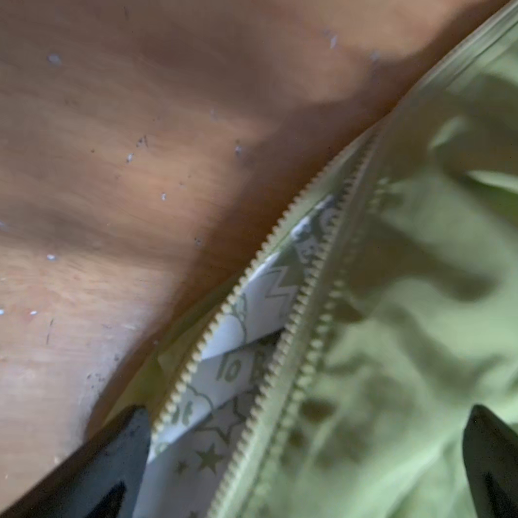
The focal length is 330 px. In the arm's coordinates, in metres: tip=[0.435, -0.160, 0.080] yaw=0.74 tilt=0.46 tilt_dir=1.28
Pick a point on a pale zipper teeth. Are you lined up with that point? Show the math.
Pale zipper teeth: at (195, 354)
Spot straight below the gripper: (268, 373)
Error right in the image ~ -0.023 m
Error up in the image ~ 0.003 m
Image right, in the arm's axes = (cos(yaw), sin(yaw)) = (cos(0.74), sin(0.74)) = (0.738, 0.674)
Image up, in the arm's axes = (-sin(yaw), cos(yaw)) = (-0.674, 0.738)
Move = error right * image right + error up * image up = -0.023 * (0.738, 0.674) + 0.003 * (-0.674, 0.738) = (-0.019, -0.013) m
Target = tip + move = (0.435, -0.160) + (-0.019, -0.013) = (0.416, -0.173) m
Length of the move = sqrt((-0.019)**2 + (-0.013)**2) = 0.023 m
Lined up (within 0.02 m)? 0.023 >= 0.02, so no
